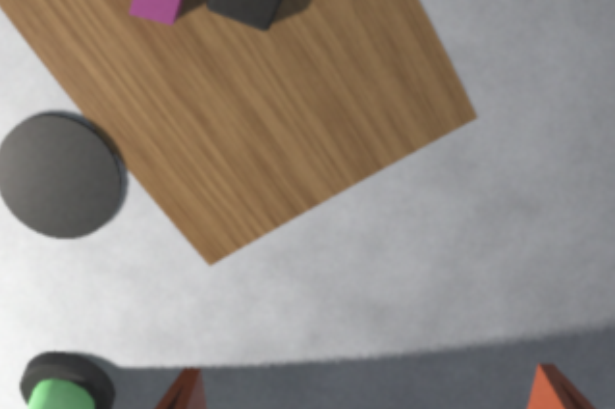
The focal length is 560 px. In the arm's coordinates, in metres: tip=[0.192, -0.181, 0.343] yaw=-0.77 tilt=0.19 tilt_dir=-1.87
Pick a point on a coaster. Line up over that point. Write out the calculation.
Coaster: pixel (58, 176)
Spot straight below the gripper: (305, 67)
Offset right in the image ~ -0.174 m
Offset up in the image ~ -0.062 m
Image right, in the arm's axes = (cos(yaw), sin(yaw)) = (cos(-0.77), sin(-0.77)) = (0.718, -0.696)
Image up, in the arm's axes = (-sin(yaw), cos(yaw)) = (0.696, 0.718)
Move = offset right * image right + offset up * image up = -0.174 * (0.718, -0.696) + (-0.062) * (0.696, 0.718) = (-0.168, 0.077) m
Goal = tip + move = (0.192, -0.181) + (-0.168, 0.077) = (0.024, -0.104) m
Length of the move = sqrt((-0.168)**2 + 0.077**2) = 0.185 m
Already lined up (within 0.02 m)? 0.185 >= 0.02, so no
